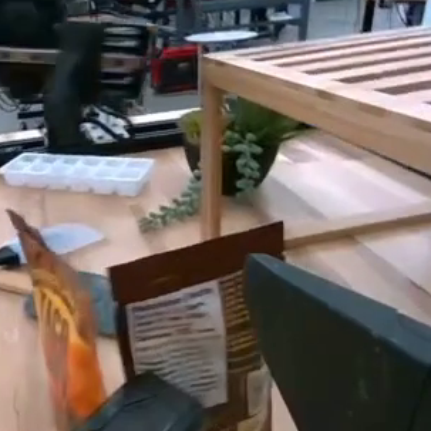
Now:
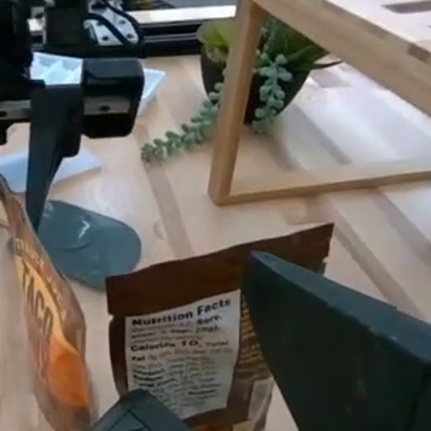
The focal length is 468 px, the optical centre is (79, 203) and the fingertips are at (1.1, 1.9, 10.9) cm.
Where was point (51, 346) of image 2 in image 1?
[70, 352]
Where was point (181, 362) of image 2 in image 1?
[179, 351]
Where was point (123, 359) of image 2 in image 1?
[129, 351]
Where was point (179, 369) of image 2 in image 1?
[179, 359]
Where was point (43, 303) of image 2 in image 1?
[59, 317]
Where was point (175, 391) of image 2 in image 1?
[179, 383]
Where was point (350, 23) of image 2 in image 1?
[297, 90]
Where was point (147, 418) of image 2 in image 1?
[154, 390]
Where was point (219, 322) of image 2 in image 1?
[205, 308]
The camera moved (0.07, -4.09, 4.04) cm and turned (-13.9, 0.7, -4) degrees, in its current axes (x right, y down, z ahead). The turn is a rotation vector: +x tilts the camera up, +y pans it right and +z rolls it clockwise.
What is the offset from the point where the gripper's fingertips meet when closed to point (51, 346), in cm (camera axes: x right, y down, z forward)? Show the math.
Match in image 1: (70, 352)
Lens distortion: small
Corrected for the turn = (70, 352) rotated by (13.9, -0.7, 4) degrees = (59, 233)
Shift in y = 233 − 346 = -113 px
Pixels from centre = 233 − 203 = 30 px
Depth = (focal length × move down − pixels from centre × move ahead) ÷ shift = (468 × (-4.09) − 30 × 4.04) ÷ (-113) = (-1914.12 − 121.2) ÷ (-113) = -2035.32 ÷ (-113) = 18.0 cm
Right of the camera = (x − centre x) × depth ÷ focal length = (51 − 79) × 18.0 ÷ 468 = -1.1 cm
Down from the camera = (y − centre y) × depth ÷ focal length = (346 − 203) × 18.0 ÷ 468 = 5.5 cm
Offset = (right, down, depth) − fingertips = (-1.1, 5.5, 18.0) − (1.1, 1.9, 10.9) = (-2.2, 3.6, 7.1) cm
Between the fingers? no
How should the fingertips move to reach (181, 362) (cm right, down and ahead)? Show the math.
Match in image 1: (179, 351)
Lens distortion: small
Corrected for the turn = (179, 351) rotated by (13.9, -0.7, 4) degrees = (162, 239)
Shift in y = 239 − 362 = -123 px
Pixels from centre = 239 − 203 = 36 px
Depth = (focal length × move down − pixels from centre × move ahead) ÷ shift = (468 × (-4.09) − 36 × 4.04) ÷ (-123) = (-1914.12 − 145.44) ÷ (-123) = -2059.56 ÷ (-123) = 16.7 cm
Right of the camera = (x − centre x) × depth ÷ focal length = (181 − 79) × 16.7 ÷ 468 = 3.6 cm
Down from the camera = (y − centre y) × depth ÷ focal length = (362 − 203) × 16.7 ÷ 468 = 5.7 cm
Offset = (right, down, depth) − fingertips = (3.6, 5.7, 16.7) − (1.1, 1.9, 10.9) = (2.5, 3.8, 5.8) cm
Between the fingers? no
